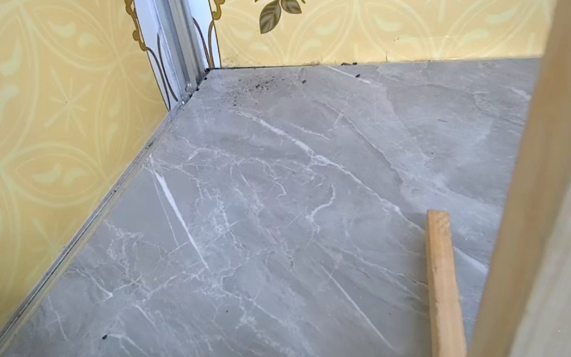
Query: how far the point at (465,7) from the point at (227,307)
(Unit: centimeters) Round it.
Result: About 39 centimeters
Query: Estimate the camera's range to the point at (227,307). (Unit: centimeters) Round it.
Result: About 24 centimeters
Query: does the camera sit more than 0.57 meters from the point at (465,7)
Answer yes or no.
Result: No
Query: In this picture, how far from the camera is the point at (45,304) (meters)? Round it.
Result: About 0.26 meters
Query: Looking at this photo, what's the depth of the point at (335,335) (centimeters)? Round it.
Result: About 22 centimeters
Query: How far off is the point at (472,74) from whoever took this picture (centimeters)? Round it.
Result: About 42 centimeters
